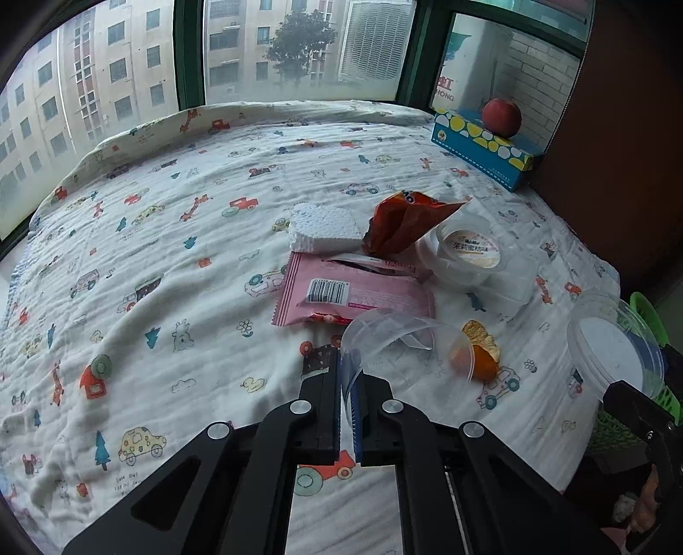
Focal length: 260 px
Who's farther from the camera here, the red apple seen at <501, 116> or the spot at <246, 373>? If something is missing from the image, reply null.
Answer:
The red apple seen at <501, 116> sits farther back.
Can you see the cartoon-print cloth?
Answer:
yes
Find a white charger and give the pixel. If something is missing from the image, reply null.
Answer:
null
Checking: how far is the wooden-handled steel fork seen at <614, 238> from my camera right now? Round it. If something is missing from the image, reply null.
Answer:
null
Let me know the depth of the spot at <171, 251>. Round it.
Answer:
Around 23 cm.
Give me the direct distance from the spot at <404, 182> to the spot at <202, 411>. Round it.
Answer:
Close to 37 cm.
